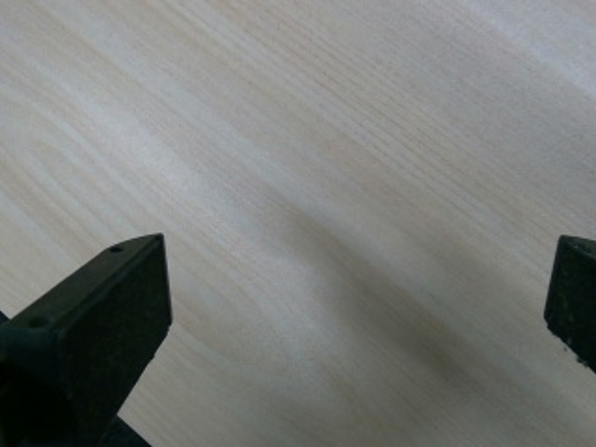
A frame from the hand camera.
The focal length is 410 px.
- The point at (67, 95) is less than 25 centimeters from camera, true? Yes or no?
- yes
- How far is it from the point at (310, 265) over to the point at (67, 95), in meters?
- 0.109 meters
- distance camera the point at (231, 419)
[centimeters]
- 15.3 centimeters
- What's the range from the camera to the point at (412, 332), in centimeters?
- 13.5 centimeters
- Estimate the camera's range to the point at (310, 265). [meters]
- 0.140 meters
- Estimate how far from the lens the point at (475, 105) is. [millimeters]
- 122 millimeters
